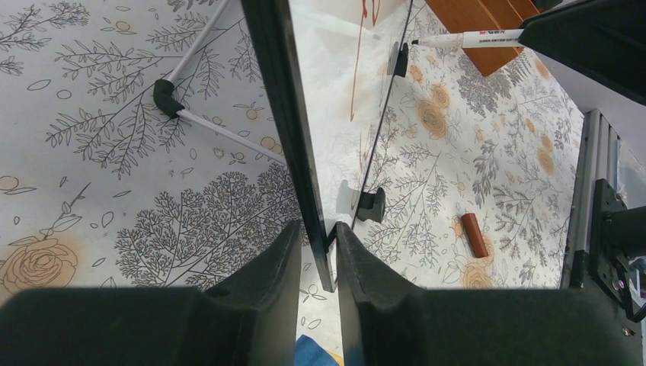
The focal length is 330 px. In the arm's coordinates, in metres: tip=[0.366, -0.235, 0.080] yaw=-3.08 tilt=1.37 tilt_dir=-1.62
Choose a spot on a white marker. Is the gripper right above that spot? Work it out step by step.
White marker: at (483, 38)
Going straight down, the gripper lands at: (319, 227)
Error right in the picture ≈ 0.094 m
Error up in the picture ≈ 0.132 m
Picture right, in the arm's axes = (cos(yaw), sin(yaw)) = (cos(-3.08), sin(-3.08)) = (-0.998, -0.062)
Picture up, in the arm's axes = (-sin(yaw), cos(yaw)) = (0.062, -0.998)
Move = error right · picture right + error up · picture up = 0.094 · (-0.998, -0.062) + 0.132 · (0.062, -0.998) = (-0.086, -0.138) m
Goal = tip + move = (0.366, -0.235) + (-0.086, -0.138) = (0.280, -0.373) m
Length of the move = √((-0.086)² + (-0.138)²) = 0.163 m
Lined up (within 0.02 m)? 0.163 ≥ 0.02, so no
